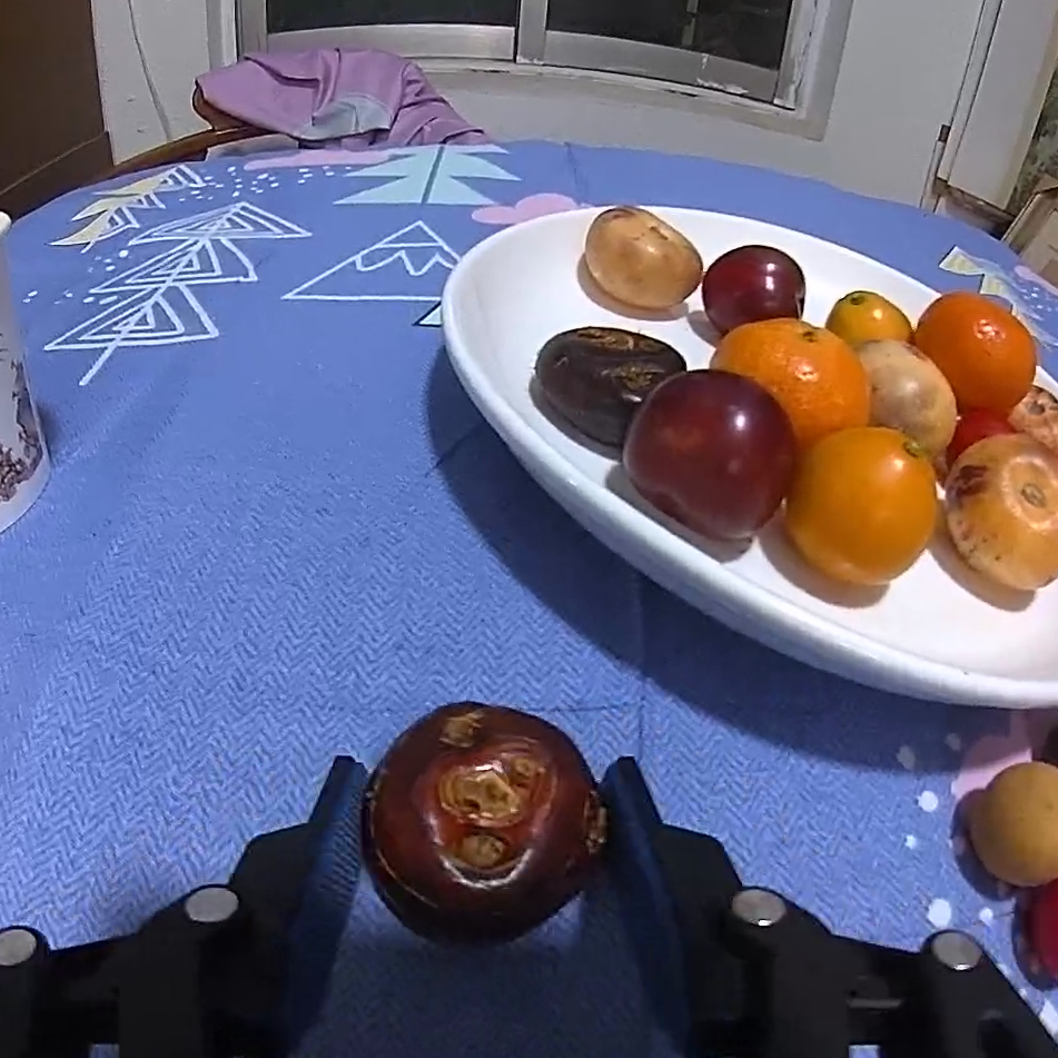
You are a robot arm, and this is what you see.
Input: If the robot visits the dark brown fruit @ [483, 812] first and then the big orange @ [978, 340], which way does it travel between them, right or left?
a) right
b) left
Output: a)
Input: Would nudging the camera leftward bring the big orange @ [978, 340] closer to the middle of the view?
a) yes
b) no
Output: b)
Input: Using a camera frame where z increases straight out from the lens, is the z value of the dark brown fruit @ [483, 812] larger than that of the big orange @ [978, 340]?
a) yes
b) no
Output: b)
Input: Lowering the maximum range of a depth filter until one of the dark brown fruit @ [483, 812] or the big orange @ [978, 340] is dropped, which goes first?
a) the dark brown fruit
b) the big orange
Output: b)
